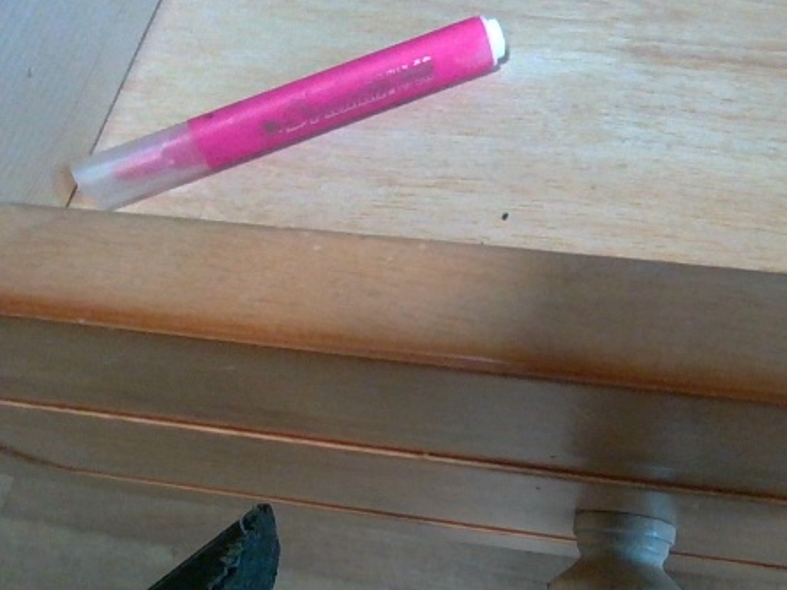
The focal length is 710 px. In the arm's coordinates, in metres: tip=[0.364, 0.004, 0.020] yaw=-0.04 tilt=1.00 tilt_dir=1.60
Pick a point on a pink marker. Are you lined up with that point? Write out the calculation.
Pink marker: pixel (159, 161)
Going straight down, the gripper lands at: (550, 521)
Gap right in the image ≈ -0.108 m
Gap up in the image ≈ 0.113 m
Image right, in the arm's axes = (cos(yaw), sin(yaw)) = (cos(-0.04), sin(-0.04)) = (0.999, -0.040)
Image up, in the arm's axes = (-sin(yaw), cos(yaw)) = (0.040, 0.999)
Move = gap right × image right + gap up × image up = -0.108 × (0.999, -0.040) + 0.113 × (0.040, 0.999) = (-0.103, 0.117) m
Target = tip + move = (0.364, 0.004) + (-0.103, 0.117) = (0.261, 0.121) m
Distance to move = √((-0.103)² + 0.117²) = 0.156 m
Lined up (within 0.02 m)? 0.156 ≥ 0.02, so no
